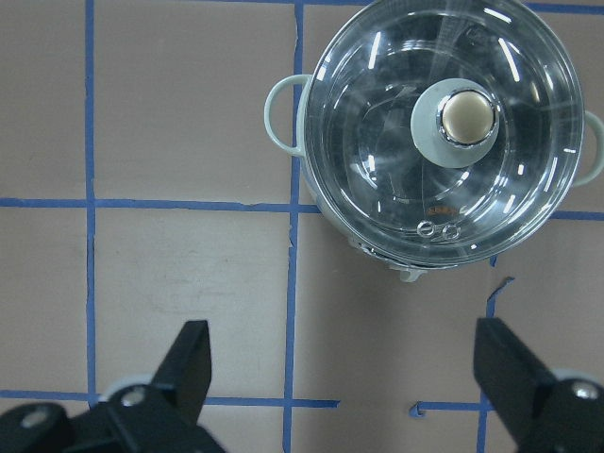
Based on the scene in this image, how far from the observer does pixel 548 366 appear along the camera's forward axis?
535 millimetres

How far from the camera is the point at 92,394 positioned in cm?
53.5

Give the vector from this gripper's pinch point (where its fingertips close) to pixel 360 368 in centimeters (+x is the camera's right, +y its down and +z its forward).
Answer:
(4.9, 13.5, 37.4)

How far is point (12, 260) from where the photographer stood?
52.2cm

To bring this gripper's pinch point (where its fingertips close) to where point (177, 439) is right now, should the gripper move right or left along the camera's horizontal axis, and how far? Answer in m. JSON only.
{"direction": "left", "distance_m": 0.035}

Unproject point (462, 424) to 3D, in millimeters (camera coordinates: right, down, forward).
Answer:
(187, 244, 539)

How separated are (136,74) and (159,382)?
479 mm

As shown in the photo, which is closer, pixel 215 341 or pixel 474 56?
pixel 474 56

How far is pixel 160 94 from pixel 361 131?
24.6 centimetres

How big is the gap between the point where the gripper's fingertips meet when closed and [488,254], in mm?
271

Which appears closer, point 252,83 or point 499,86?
point 499,86

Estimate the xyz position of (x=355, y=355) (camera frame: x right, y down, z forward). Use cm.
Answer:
(5.5, 15.7, 53.2)

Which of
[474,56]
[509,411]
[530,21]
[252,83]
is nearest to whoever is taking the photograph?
[509,411]

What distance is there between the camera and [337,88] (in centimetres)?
39.1

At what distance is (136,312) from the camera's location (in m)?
0.528

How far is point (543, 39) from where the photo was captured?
37.5 cm

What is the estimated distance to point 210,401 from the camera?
21.14 inches

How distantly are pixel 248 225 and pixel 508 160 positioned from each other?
0.286 metres

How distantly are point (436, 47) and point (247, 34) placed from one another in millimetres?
218

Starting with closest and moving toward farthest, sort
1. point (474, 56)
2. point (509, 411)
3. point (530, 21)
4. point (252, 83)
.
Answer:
1. point (509, 411)
2. point (530, 21)
3. point (474, 56)
4. point (252, 83)

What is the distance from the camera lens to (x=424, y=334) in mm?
531

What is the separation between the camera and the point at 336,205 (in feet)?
1.274

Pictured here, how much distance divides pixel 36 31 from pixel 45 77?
0.174 feet

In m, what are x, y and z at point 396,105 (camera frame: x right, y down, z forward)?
(0.083, -0.114, 0.422)

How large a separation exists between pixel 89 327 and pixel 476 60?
0.515m

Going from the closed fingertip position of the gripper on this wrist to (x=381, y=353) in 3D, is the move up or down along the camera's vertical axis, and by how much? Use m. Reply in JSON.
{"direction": "down", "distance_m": 0.116}

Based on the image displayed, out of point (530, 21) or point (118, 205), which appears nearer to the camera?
point (530, 21)
